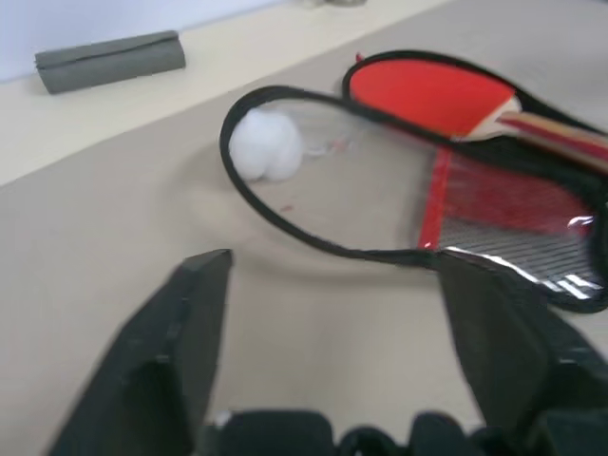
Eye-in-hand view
Which one is deeper in the image, the surface at column 183, row 313 or the surface at column 265, row 153?
=> the surface at column 265, row 153
What's the depth to the surface at column 135, row 66?
=> about 435 mm
In terms of distance to the camera, which is greater: the surface at column 583, row 160 or the surface at column 429, row 223?
=> the surface at column 583, row 160
Measure how far the surface at column 265, row 153 and the surface at column 183, row 313 are from each other.
=> about 212 mm
Could you work out the distance between the surface at column 583, row 160 and the surface at column 429, row 223?
=> about 159 mm
Check whether the distance from the camera to the surface at column 497, row 212 exceeds 360 mm. (Y/N)
=> N
What distance separates the surface at column 598, row 223 from the camera?
=> about 247 mm
Could you tell me how far apart the surface at column 497, row 212 and the surface at column 598, row 223 really are?
=> about 65 mm
